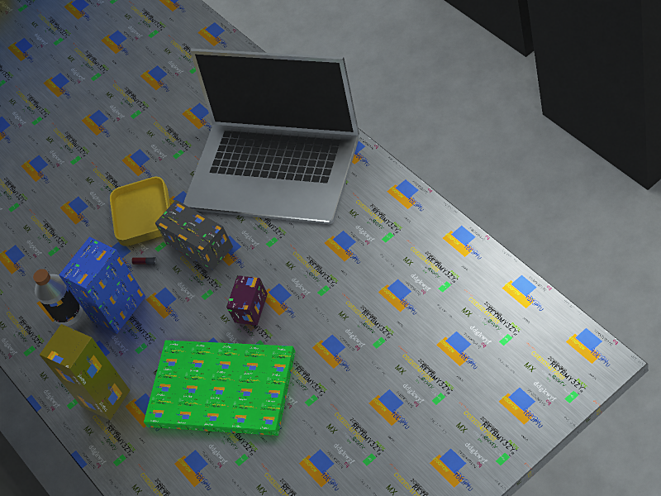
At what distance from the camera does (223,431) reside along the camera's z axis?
2.482 meters

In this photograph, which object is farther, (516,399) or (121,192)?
(121,192)

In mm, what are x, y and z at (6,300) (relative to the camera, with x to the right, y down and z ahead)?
(-669, 108, 2763)

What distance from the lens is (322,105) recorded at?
2753 mm

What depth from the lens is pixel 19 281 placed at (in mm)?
2783

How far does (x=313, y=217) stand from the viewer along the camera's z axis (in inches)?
106.13

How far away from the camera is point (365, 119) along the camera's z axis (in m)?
3.832

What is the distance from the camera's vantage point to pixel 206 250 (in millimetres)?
2643

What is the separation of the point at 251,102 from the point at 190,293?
43.2cm

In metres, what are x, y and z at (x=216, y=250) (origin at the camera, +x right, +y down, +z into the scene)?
(-0.228, 0.004, 2.669)

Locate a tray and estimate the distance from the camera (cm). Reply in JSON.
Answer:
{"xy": [138, 210], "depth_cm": 281.6}

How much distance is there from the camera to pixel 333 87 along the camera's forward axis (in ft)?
8.879

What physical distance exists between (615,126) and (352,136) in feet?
2.996

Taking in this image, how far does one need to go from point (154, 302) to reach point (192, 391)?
0.803ft

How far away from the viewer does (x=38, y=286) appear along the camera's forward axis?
102.61 inches

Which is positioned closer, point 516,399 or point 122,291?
point 516,399

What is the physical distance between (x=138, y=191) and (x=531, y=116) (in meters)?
1.318

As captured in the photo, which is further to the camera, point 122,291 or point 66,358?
point 122,291
